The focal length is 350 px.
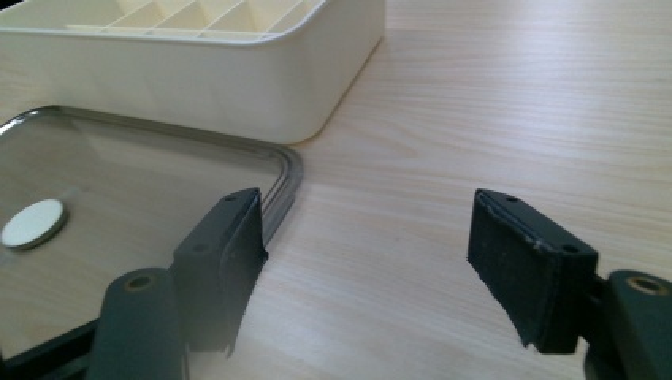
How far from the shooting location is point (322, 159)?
22.0cm

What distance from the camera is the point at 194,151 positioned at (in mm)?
243

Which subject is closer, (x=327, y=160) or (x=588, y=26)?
(x=327, y=160)

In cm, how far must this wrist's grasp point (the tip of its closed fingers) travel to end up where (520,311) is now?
5.2

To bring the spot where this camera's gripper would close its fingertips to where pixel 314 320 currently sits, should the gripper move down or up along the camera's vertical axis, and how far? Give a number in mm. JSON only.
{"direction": "down", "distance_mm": 49}

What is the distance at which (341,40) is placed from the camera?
22.8 centimetres

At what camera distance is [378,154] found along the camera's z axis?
216 mm

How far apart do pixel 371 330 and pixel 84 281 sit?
0.507 ft

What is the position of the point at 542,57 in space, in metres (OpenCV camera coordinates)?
(0.159, -0.101, 0.260)

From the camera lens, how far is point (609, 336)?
6.1cm

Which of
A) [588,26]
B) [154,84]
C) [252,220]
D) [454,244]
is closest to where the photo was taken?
[252,220]

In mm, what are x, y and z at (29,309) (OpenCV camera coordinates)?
(-158, 61, 176)

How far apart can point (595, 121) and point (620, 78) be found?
0.05 meters

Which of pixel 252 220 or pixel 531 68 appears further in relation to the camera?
pixel 531 68

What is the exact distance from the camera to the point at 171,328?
0.175 ft

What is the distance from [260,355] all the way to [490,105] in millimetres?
206

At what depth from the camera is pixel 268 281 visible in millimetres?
168

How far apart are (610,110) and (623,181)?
0.202 ft

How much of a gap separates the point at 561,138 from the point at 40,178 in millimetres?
354

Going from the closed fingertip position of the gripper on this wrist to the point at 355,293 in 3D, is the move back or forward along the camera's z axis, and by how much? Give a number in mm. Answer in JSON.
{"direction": "forward", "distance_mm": 45}

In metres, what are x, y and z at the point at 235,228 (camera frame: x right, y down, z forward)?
(-0.023, 0.009, 0.078)

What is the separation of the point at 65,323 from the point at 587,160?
284mm

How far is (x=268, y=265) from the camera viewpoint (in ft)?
0.57

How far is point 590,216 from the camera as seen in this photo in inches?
6.53

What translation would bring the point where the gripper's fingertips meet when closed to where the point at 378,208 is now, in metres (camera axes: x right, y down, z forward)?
(0.015, 0.001, 0.076)

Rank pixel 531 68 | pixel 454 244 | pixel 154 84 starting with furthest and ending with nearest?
pixel 531 68
pixel 154 84
pixel 454 244

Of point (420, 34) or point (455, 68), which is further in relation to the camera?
point (420, 34)
